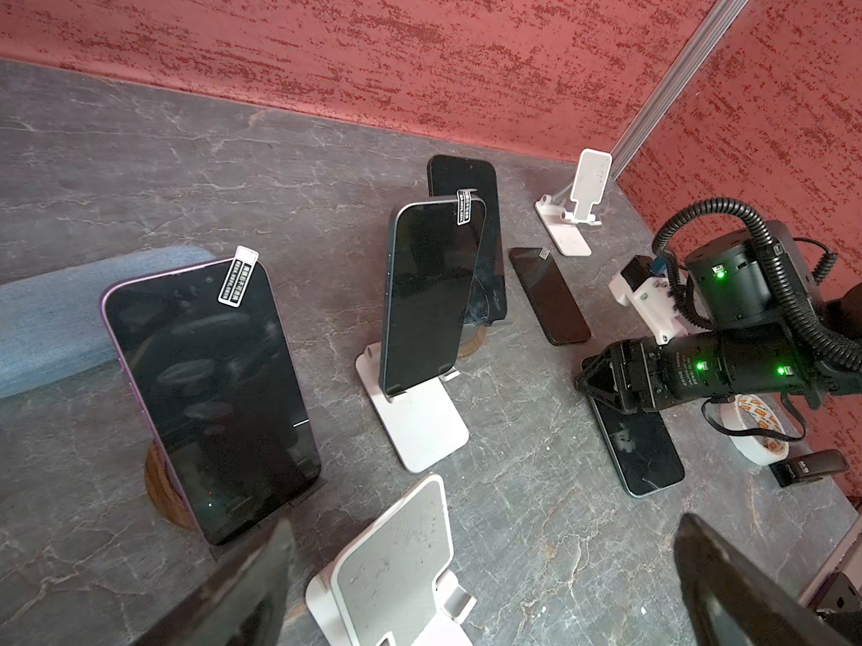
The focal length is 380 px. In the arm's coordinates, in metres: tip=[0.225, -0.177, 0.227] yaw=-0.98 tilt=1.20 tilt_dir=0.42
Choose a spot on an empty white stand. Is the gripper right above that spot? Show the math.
Empty white stand: pixel (393, 570)
Where the gripper would land: (373, 602)
Error right in the image ≈ 0.006 m
Error up in the image ≈ 0.011 m
Image right, in the arm's axes = (cos(yaw), sin(yaw)) = (cos(-0.98), sin(-0.98)) = (0.557, -0.830)
Image up, in the arm's axes = (-sin(yaw), cos(yaw)) = (0.830, 0.557)
Move = error right × image right + error up × image up = 0.006 × (0.557, -0.830) + 0.011 × (0.830, 0.557) = (0.012, 0.001) m
Target = tip + move = (0.225, -0.177) + (0.012, 0.001) = (0.237, -0.176) m
Length of the move = √(0.012² + 0.001²) = 0.012 m
Lined up (within 0.02 m)? 0.012 < 0.02, so yes
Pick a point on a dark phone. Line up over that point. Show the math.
Dark phone: pixel (640, 447)
Where the gripper would land: (373, 602)
Error right in the image ≈ 0.289 m
Error up in the image ≈ 0.151 m
Image right, in the arm's axes = (cos(yaw), sin(yaw)) = (cos(-0.98), sin(-0.98)) = (0.557, -0.830)
Image up, in the arm's axes = (-sin(yaw), cos(yaw)) = (0.830, 0.557)
Move = error right × image right + error up × image up = 0.289 × (0.557, -0.830) + 0.151 × (0.830, 0.557) = (0.286, -0.156) m
Target = tip + move = (0.225, -0.177) + (0.286, -0.156) = (0.511, -0.333) m
Length of the move = √(0.286² + (-0.156)²) = 0.326 m
Lined up to begin with (within 0.02 m)? 0.326 ≥ 0.02, so no
